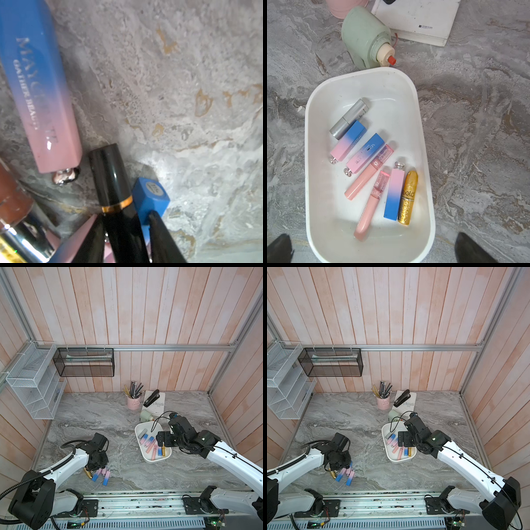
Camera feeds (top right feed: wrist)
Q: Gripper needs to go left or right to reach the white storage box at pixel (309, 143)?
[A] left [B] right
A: A
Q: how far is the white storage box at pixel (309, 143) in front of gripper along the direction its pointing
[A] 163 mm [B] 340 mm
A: A
